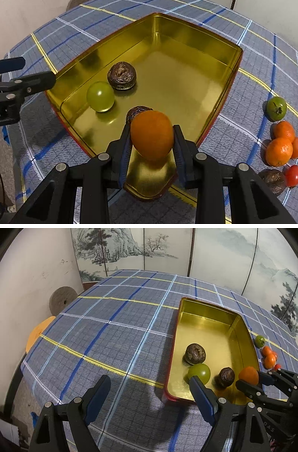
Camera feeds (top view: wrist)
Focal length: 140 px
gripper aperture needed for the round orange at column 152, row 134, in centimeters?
3.1 cm

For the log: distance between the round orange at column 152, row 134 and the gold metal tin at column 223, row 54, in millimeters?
195 mm

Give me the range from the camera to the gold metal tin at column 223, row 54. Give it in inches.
8.6 in

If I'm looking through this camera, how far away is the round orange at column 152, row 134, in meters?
0.095 m

